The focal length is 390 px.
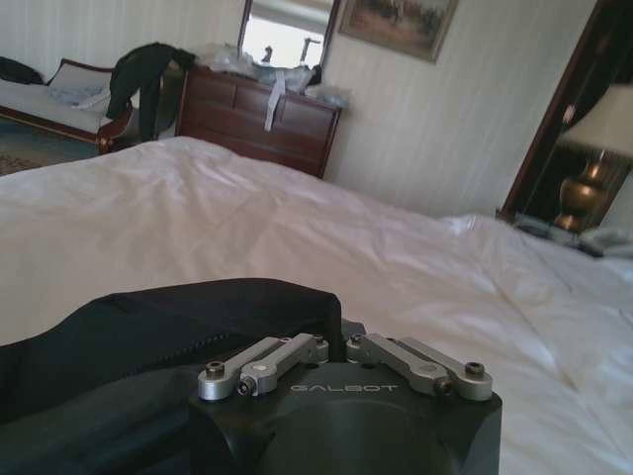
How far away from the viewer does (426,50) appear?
9.904ft

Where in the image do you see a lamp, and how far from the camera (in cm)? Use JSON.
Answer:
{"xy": [593, 148], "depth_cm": 184.2}

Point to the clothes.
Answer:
(148, 327)

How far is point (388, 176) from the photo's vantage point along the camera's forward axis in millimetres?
3368

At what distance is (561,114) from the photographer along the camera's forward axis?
9.723 ft

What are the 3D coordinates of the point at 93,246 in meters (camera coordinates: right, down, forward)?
(-0.313, 0.009, 0.552)

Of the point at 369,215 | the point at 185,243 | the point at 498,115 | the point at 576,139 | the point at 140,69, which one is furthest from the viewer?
the point at 498,115

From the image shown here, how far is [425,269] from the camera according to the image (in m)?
0.89

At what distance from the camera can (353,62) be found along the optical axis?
3.09m

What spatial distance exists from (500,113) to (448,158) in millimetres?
530

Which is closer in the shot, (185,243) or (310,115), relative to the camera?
(185,243)

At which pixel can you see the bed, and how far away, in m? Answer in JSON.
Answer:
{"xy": [297, 228], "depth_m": 0.900}

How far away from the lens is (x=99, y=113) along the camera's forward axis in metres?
2.67

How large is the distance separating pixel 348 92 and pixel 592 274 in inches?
88.33

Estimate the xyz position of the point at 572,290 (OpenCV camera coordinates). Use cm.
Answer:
(58.2, 11.2, 85.8)

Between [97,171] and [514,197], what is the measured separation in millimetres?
3221

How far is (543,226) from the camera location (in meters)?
1.97

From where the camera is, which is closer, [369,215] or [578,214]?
[369,215]

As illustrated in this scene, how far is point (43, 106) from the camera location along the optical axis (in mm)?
2660

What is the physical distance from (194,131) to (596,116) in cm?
251.9
